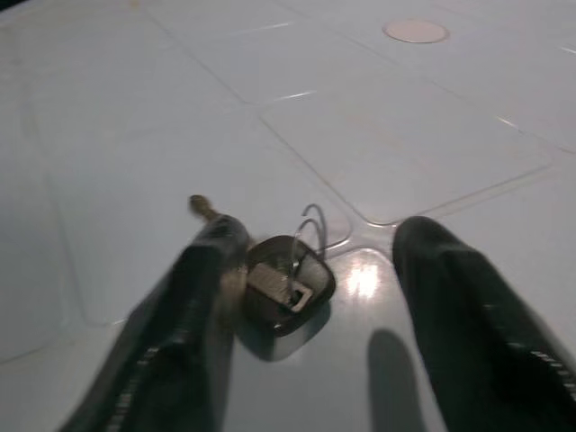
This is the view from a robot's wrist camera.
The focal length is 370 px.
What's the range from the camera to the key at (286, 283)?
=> Close to 11.6 cm.
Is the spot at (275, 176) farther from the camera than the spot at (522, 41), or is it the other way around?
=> The farther one is the spot at (522, 41).
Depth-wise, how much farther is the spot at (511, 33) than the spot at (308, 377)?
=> Just about 17.0 cm.
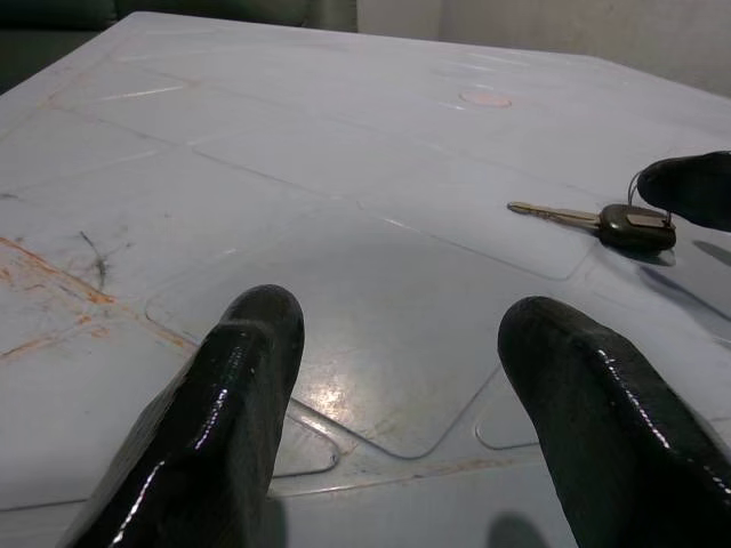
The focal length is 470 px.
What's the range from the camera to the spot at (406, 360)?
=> Close to 14.8 cm.
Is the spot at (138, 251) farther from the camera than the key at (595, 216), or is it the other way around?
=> The farther one is the key at (595, 216).
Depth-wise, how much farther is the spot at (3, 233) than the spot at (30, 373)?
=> Just about 5.2 cm.
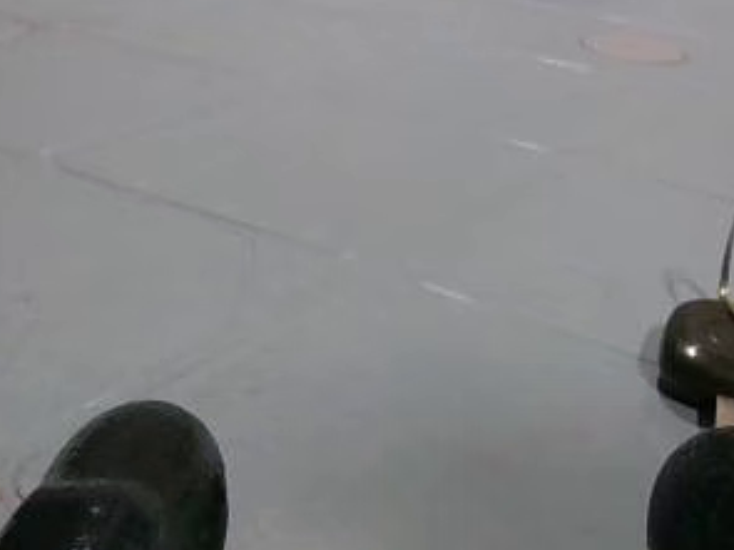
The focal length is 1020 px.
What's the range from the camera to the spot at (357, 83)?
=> Close to 39.8 cm.
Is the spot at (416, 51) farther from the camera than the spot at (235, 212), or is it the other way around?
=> The farther one is the spot at (416, 51).
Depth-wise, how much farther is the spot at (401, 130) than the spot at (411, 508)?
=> Just about 17.9 cm.
